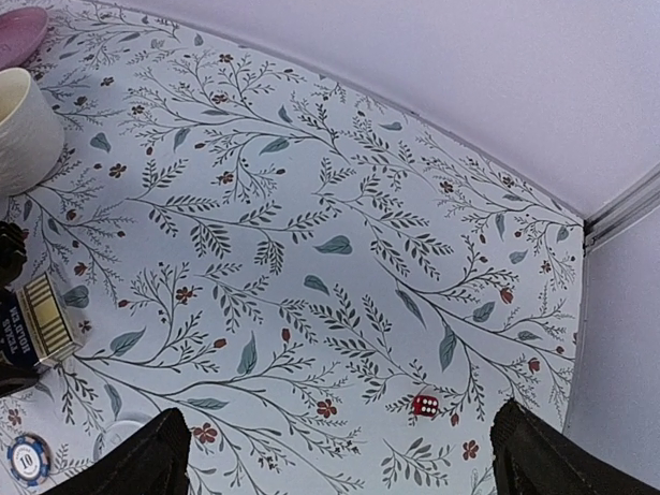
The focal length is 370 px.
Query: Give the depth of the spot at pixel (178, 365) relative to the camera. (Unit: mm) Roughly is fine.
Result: 244 mm.
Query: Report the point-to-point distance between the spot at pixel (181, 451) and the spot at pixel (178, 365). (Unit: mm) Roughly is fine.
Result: 172 mm.
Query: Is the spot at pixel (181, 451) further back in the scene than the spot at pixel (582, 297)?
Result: Nope.
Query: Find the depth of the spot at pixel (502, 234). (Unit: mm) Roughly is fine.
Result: 357 mm.
